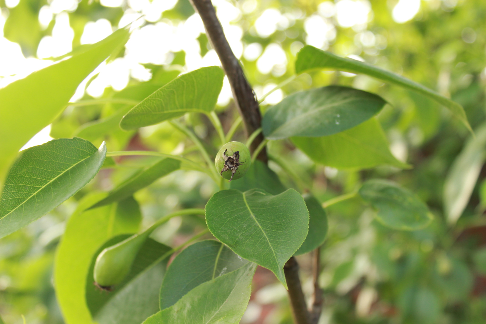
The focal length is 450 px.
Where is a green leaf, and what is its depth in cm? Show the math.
Pixel: (359, 67)
Edge pixels: (298, 52), (464, 112)
Size in the image = √((464 − 298)² + (112 − 52)²) = 177 px
True size ≈ 8.5 cm
Distance from the camera = focal length × true size ÷ size in the image = 450 × 8.5 ÷ 177 = 21.6 cm
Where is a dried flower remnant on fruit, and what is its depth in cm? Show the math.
Pixel: (231, 163)
Edge pixels: (228, 181), (234, 152)
Size in the image = √((234 − 228)² + (181 − 152)²) = 30 px
True size ≈ 1.2 cm
Distance from the camera = focal length × true size ÷ size in the image = 450 × 1.2 ÷ 30 = 18.0 cm
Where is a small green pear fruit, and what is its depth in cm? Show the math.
Pixel: (233, 160)
Edge pixels: (225, 178), (241, 142)
Size in the image = √((241 − 225)² + (178 − 142)²) = 39 px
True size ≈ 1.6 cm
Distance from the camera = focal length × true size ÷ size in the image = 450 × 1.6 ÷ 39 = 18.5 cm
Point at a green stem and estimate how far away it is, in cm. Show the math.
Pixel: (161, 154)
Edge pixels: (106, 153), (213, 175)
Size in the image = √((213 − 106)² + (175 − 153)²) = 109 px
True size ≈ 5.2 cm
Distance from the camera = focal length × true size ÷ size in the image = 450 × 5.2 ÷ 109 = 21.5 cm
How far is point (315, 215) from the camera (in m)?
0.23
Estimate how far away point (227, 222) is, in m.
0.17
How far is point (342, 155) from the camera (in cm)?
26.9
